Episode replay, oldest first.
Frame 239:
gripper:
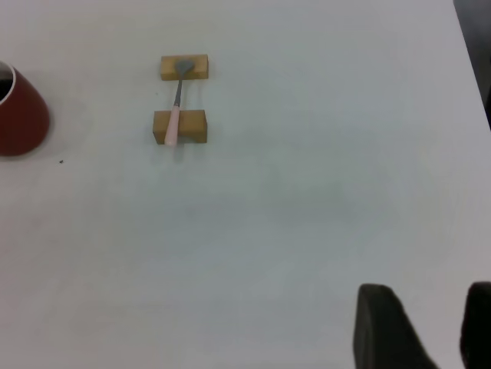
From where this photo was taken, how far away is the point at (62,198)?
approximately 548 mm

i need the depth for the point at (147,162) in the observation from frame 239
approximately 565 mm

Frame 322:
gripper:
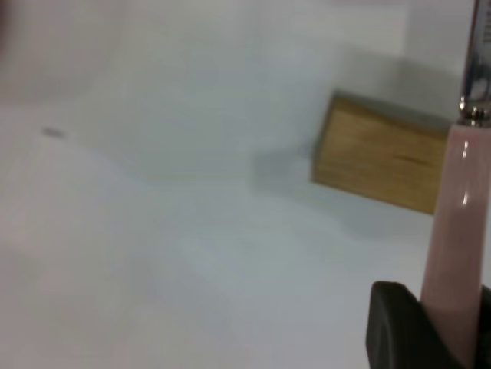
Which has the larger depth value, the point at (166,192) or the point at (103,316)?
the point at (103,316)

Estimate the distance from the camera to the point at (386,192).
approximately 181 mm

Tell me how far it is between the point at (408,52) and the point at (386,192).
approximately 58 mm

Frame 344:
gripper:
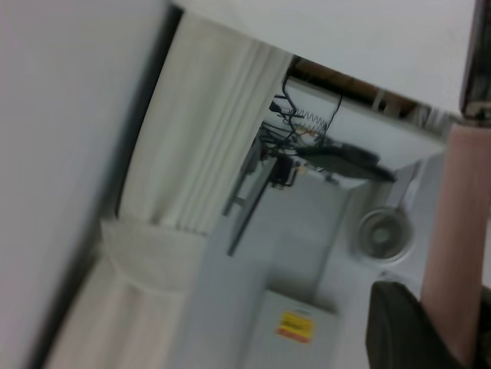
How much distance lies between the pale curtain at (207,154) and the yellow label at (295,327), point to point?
approximately 2090 mm

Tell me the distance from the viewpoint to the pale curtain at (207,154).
approximately 795 mm

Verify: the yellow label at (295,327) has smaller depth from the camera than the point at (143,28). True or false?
false

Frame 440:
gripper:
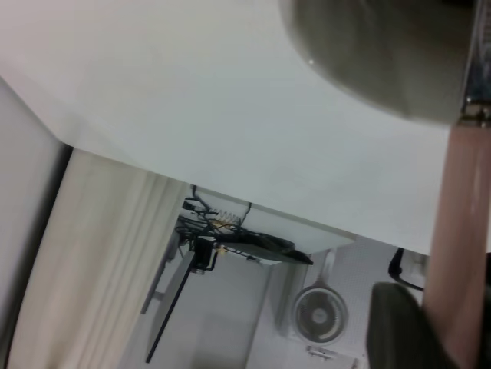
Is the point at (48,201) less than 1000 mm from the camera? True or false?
true

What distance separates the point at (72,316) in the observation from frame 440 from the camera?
approximately 733 mm

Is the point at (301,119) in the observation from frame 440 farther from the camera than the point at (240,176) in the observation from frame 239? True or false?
false

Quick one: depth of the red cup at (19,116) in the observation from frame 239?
approximately 532 mm

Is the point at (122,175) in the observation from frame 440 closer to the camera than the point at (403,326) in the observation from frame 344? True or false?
false

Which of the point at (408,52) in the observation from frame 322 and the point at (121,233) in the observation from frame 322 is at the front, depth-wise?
the point at (408,52) in the observation from frame 322

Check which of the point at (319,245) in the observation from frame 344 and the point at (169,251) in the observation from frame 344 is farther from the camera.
the point at (319,245) in the observation from frame 344

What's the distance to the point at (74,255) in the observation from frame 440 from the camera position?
approximately 719 mm

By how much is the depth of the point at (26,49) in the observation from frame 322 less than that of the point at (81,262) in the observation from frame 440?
513 mm

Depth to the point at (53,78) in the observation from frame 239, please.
approximately 629 mm

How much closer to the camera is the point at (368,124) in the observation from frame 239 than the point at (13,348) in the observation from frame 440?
143 mm

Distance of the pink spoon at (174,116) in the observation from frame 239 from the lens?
approximately 541 mm

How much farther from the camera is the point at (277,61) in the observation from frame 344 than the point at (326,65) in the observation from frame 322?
622 mm

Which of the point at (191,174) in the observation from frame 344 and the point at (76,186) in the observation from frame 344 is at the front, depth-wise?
the point at (76,186) in the observation from frame 344

